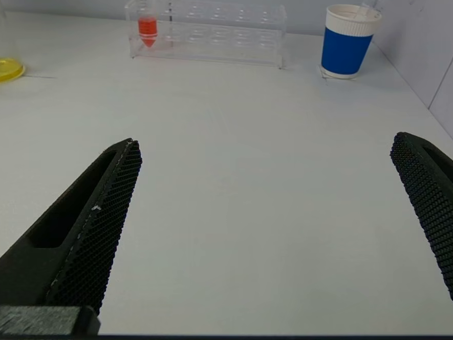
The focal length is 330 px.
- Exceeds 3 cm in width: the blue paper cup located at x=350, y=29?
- Yes
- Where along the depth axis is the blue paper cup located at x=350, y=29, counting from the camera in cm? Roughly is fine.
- Depth: 45 cm.
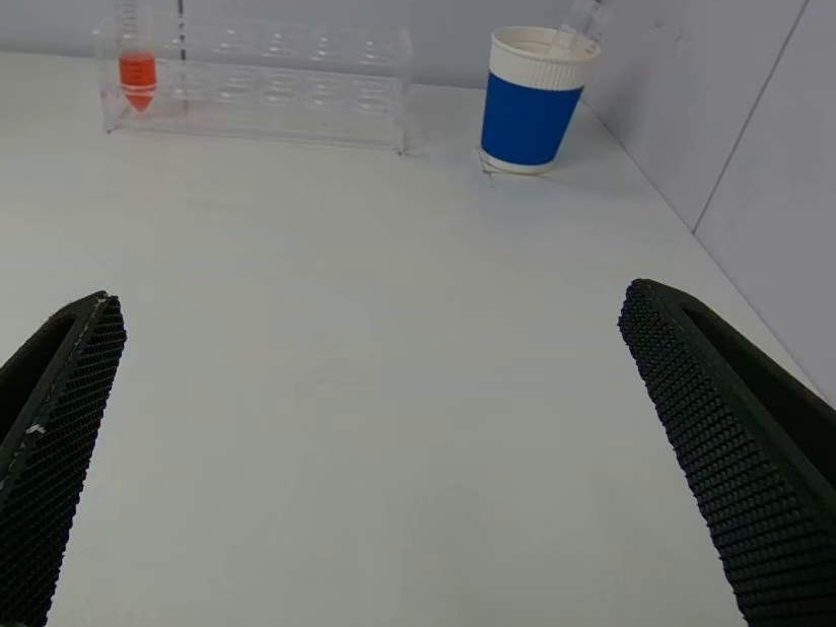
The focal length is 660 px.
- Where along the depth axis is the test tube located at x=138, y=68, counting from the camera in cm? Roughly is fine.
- Depth: 50 cm.
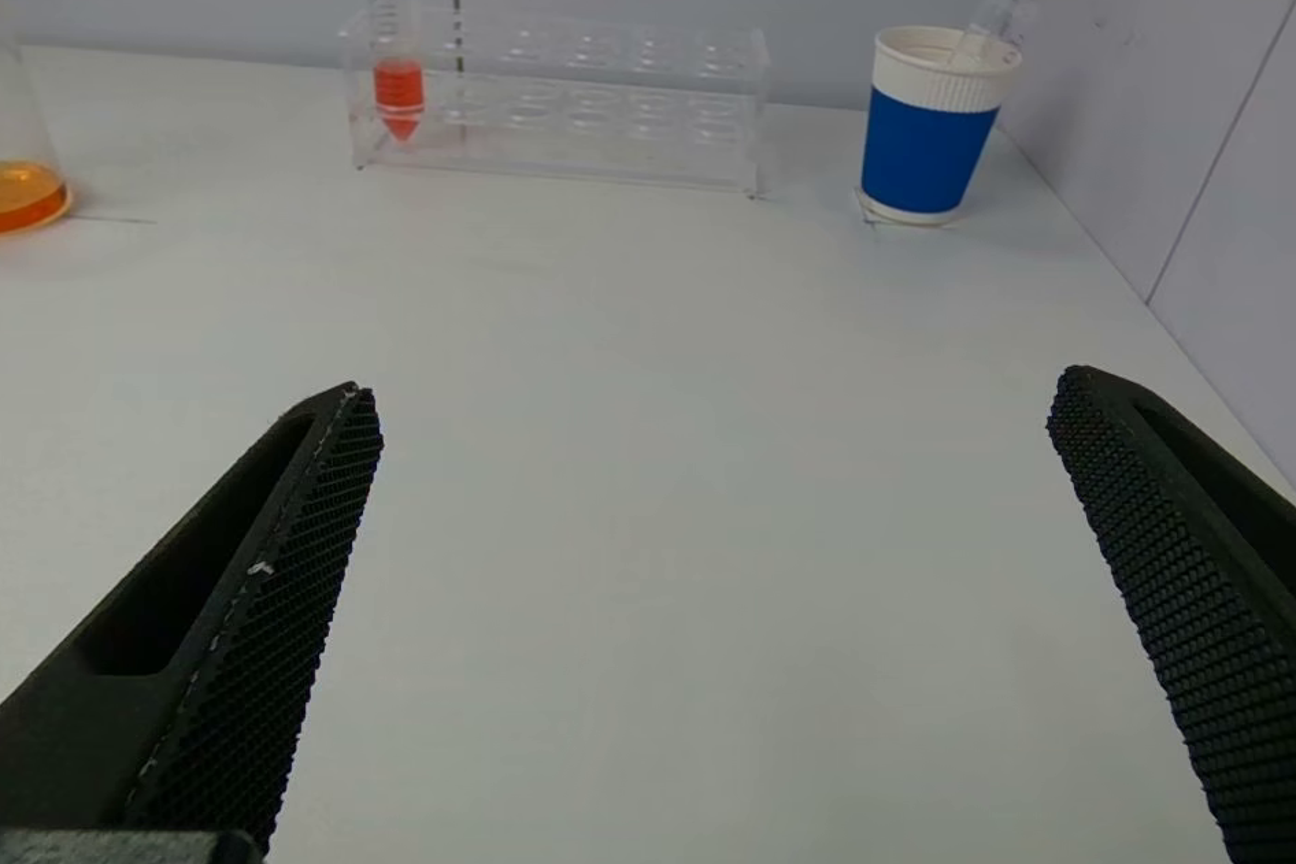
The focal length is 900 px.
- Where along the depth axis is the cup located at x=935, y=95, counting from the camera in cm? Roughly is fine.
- Depth: 46 cm.
